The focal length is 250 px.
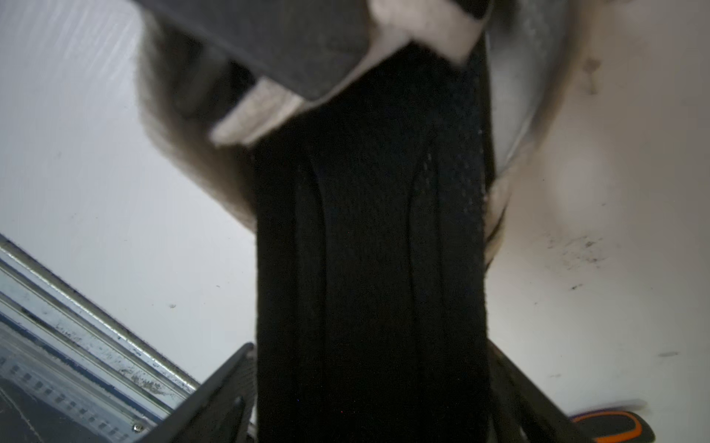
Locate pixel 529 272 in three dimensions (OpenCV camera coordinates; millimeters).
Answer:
(113, 34, 166)

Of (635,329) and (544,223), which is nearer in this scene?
(544,223)

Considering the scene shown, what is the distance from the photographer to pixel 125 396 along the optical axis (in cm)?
22.2

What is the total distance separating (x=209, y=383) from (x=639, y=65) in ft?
0.728

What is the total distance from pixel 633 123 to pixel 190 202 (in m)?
0.256

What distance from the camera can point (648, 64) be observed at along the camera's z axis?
122mm

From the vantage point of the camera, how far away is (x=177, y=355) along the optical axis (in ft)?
0.667

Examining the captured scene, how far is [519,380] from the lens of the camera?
0.073 m

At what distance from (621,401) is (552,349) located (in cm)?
8.6

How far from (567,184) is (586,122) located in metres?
0.032

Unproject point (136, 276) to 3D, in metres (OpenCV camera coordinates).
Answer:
(-0.159, 0.039, 0.177)

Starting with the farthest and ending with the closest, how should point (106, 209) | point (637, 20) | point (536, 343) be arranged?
point (536, 343) > point (106, 209) > point (637, 20)

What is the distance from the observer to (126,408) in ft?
0.742

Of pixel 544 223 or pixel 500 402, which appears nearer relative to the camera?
pixel 500 402

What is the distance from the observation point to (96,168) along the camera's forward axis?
15.1cm

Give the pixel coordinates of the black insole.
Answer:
(369, 249)

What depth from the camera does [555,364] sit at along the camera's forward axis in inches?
7.57

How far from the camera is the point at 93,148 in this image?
0.480 ft
